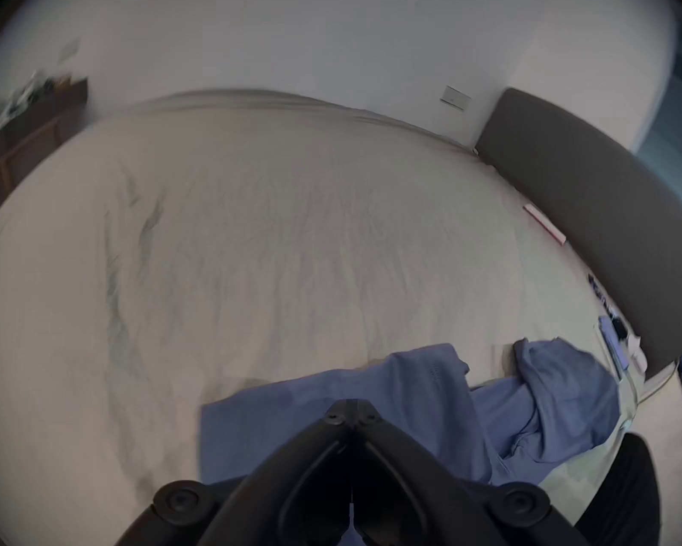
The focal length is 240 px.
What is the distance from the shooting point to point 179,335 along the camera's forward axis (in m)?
0.171

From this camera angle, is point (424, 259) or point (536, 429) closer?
point (536, 429)

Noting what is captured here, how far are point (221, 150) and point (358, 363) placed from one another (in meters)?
0.486

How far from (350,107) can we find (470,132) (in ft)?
2.441

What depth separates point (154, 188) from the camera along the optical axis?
0.998 feet

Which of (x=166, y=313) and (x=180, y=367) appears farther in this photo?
(x=166, y=313)

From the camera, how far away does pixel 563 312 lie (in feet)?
1.061

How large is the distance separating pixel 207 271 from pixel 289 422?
0.164 m

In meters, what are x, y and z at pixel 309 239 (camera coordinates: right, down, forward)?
(-0.037, -0.040, 0.287)

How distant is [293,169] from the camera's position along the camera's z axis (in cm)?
41.3

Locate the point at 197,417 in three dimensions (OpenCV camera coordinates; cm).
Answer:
(-10.5, 10.0, 13.3)

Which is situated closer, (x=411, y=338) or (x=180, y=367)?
(x=180, y=367)

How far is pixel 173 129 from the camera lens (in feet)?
1.671

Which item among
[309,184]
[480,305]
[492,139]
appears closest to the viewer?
[480,305]

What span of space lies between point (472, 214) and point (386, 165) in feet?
0.741

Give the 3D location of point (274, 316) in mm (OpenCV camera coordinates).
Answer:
(-58, 37, 206)

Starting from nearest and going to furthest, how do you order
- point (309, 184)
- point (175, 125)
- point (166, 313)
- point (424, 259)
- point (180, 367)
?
point (180, 367) → point (166, 313) → point (424, 259) → point (309, 184) → point (175, 125)

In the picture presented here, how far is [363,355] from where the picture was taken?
19.7 cm

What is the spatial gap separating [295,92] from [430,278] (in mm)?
1158

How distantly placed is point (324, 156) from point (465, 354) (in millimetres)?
461

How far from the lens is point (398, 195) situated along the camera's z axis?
433 mm

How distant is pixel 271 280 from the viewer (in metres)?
0.232

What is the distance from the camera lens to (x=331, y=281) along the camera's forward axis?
0.815ft
